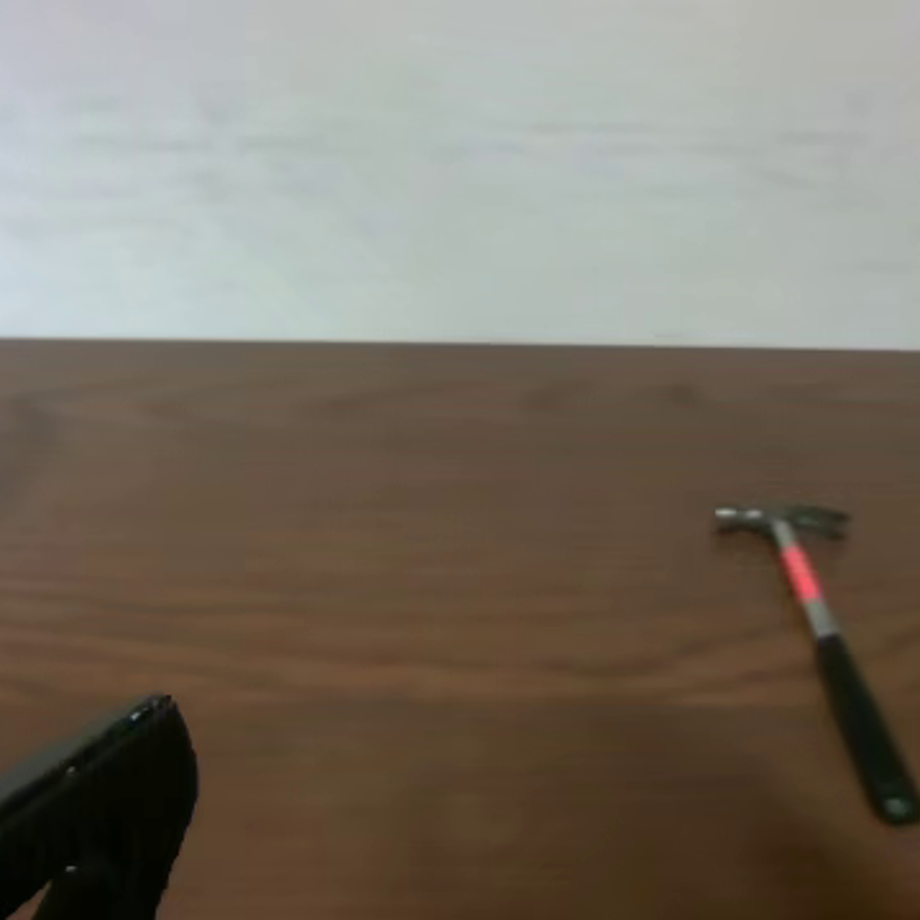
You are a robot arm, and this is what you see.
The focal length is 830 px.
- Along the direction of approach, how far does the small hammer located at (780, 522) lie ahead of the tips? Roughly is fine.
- 30 cm
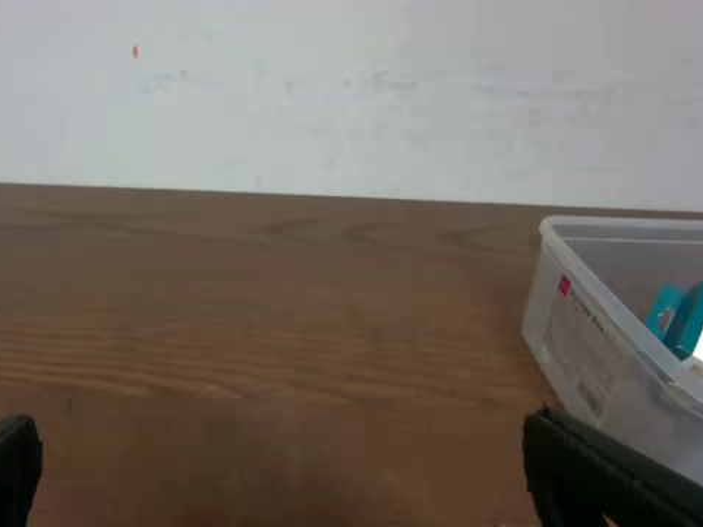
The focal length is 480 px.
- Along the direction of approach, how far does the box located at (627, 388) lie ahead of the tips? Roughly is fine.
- 13 cm
